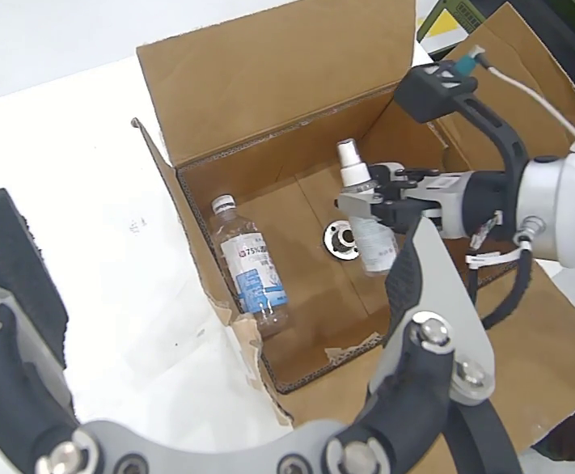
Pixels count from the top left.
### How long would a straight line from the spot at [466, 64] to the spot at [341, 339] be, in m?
~0.352 metres

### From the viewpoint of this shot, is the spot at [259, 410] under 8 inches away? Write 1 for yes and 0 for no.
0

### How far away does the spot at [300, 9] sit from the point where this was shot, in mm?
~350 millimetres

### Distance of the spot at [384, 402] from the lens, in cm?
~8.1 centimetres

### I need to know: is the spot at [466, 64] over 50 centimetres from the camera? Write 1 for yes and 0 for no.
0

